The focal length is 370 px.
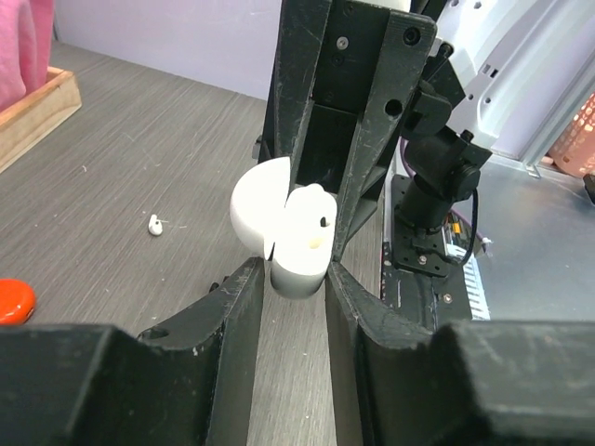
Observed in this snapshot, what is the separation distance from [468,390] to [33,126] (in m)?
0.580

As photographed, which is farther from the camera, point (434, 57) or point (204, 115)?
point (204, 115)

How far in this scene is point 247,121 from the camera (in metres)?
0.634

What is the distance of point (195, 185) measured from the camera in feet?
1.585

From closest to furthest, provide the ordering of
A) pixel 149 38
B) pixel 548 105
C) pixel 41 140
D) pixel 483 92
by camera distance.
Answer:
1. pixel 483 92
2. pixel 41 140
3. pixel 548 105
4. pixel 149 38

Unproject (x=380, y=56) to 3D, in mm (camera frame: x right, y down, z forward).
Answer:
(38, -77, 165)

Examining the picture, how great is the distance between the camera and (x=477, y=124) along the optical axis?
381 mm

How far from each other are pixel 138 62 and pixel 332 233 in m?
0.780

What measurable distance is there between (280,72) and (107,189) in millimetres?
358

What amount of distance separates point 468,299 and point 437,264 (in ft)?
0.177

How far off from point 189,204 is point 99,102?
282 millimetres

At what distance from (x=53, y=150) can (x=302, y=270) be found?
49.2 centimetres

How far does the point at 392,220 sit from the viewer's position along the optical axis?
500mm

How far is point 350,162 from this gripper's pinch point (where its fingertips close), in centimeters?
5.4

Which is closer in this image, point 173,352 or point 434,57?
point 173,352

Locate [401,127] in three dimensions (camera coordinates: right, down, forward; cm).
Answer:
(5.4, -5.1, 19.1)

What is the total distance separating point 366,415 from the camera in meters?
0.067

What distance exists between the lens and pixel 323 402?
1.023ft

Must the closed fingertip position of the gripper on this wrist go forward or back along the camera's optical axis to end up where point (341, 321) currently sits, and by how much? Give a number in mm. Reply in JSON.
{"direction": "back", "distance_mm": 60}

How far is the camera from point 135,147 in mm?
516

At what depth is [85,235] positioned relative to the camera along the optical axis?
387mm

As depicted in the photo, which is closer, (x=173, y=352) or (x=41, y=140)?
(x=173, y=352)

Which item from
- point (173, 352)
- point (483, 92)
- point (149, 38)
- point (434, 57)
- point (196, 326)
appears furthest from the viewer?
point (149, 38)

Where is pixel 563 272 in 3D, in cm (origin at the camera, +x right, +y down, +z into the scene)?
(37.2, 6.7, 50.4)

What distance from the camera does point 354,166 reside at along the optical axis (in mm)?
163

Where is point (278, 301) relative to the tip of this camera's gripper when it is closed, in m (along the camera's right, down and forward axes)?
(-0.018, 0.063, 0.228)

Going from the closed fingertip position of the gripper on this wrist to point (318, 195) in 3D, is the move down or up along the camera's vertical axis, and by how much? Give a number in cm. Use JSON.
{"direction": "up", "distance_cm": 2.9}
